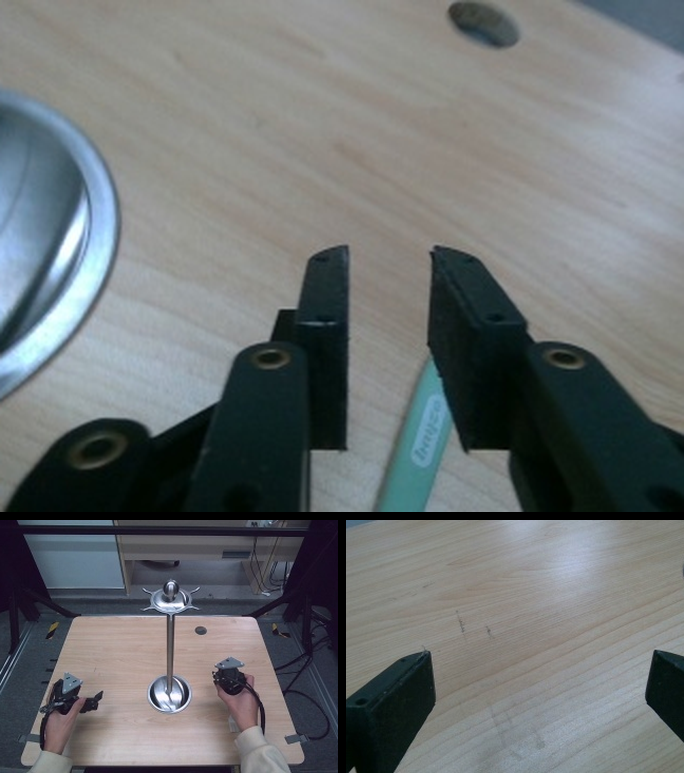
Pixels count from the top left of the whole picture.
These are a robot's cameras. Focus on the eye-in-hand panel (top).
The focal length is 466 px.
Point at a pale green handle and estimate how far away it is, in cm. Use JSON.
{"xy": [422, 444], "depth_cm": 14.9}
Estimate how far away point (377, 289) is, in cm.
18.2
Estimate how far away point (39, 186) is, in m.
0.170
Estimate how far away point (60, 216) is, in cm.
16.6
